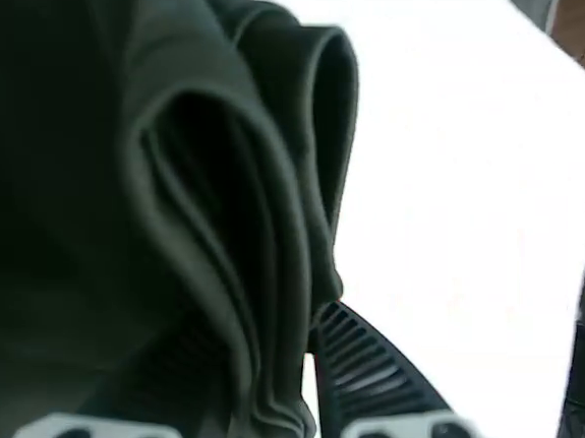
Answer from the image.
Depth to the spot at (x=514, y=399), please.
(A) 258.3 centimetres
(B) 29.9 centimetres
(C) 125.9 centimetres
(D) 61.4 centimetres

(B)

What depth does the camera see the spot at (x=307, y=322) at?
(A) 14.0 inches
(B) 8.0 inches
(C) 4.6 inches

(C)

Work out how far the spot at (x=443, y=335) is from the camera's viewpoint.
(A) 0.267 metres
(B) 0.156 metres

(A)

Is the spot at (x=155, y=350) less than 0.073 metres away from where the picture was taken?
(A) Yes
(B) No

(B)

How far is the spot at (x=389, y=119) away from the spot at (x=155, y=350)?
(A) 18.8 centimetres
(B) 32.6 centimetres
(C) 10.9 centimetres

(A)

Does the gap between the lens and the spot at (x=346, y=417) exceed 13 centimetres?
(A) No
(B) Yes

(A)

